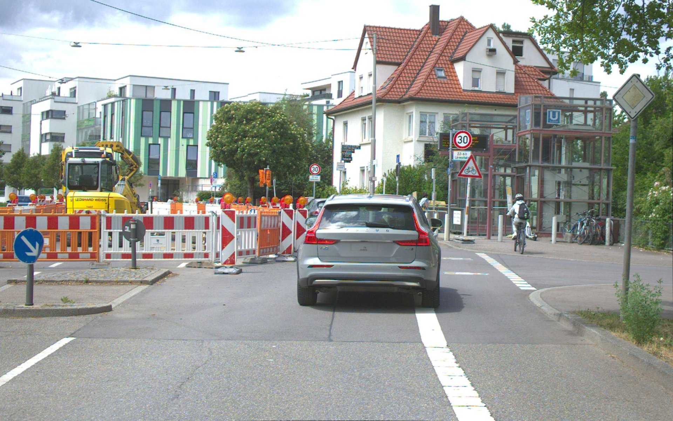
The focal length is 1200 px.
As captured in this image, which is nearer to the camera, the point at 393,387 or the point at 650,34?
the point at 393,387

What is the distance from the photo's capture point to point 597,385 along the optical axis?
9.60 metres

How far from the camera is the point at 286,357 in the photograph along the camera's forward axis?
11.0m

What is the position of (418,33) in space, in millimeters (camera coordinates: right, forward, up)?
(5444, 77649, 11072)

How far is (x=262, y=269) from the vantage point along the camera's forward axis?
23007mm

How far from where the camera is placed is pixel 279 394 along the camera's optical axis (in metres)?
8.96

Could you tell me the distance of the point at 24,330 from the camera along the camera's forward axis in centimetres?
1291

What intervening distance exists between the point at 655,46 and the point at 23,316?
8.88 metres

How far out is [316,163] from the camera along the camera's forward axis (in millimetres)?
75779

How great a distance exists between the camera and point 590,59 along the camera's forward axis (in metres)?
15.6

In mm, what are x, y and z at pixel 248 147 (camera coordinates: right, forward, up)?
(-5216, 73029, 3559)

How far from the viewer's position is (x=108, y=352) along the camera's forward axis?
36.6ft

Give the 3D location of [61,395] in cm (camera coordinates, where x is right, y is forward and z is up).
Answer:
(-201, 884, -138)

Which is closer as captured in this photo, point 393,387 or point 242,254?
point 393,387

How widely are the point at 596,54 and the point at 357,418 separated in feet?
28.2

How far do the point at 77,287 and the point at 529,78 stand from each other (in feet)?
194

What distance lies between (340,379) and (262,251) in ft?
51.5

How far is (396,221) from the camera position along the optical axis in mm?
14560

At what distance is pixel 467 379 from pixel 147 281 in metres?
9.72

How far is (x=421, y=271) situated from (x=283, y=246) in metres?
13.1

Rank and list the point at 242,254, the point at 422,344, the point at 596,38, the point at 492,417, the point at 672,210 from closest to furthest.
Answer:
1. the point at 492,417
2. the point at 422,344
3. the point at 596,38
4. the point at 242,254
5. the point at 672,210

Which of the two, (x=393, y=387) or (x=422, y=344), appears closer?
(x=393, y=387)

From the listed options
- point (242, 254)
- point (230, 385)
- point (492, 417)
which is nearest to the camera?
point (492, 417)
